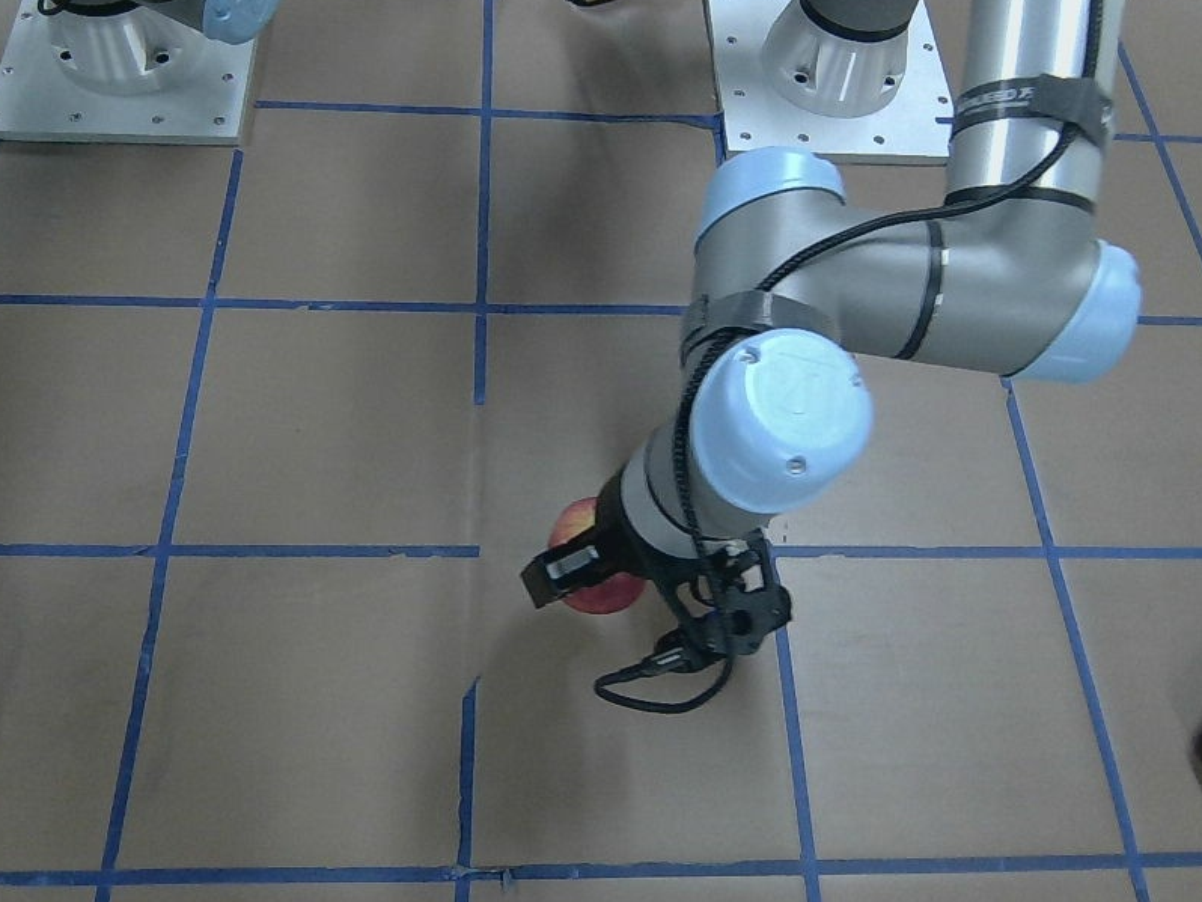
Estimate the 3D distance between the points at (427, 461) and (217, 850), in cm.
33.2
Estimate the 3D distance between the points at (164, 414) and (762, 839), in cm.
59.2
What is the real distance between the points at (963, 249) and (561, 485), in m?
0.443
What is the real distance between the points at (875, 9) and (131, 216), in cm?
73.4
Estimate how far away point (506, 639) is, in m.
0.818
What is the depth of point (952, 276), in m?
0.521
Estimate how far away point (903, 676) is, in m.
0.822
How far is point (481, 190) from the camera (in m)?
1.036
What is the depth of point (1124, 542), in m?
0.884
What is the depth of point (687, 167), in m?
1.070
